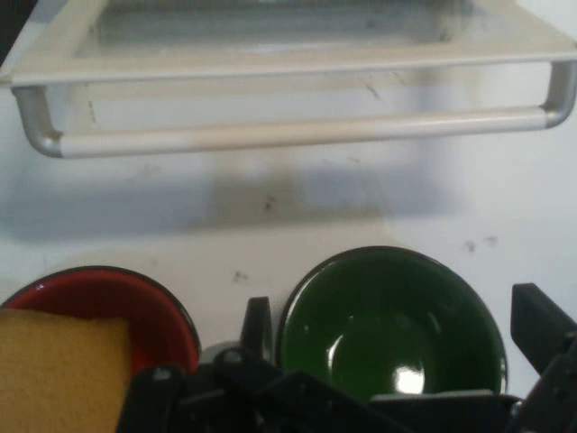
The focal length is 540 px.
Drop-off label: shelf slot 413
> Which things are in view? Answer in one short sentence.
There is a red bowl, a green bowl, a tan block-like object, a pale door with a handle and a black gripper.
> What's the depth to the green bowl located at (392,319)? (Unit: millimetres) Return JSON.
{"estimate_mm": 427}
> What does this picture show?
A black gripper is above a white surface with a green bowl, a red bowl holding a tan object, and a toy-like oven door with a handle.
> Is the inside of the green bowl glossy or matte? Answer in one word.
Glossy
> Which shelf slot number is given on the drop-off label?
The label gives shelf slot 413.
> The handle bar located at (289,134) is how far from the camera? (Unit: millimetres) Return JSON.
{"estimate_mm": 367}
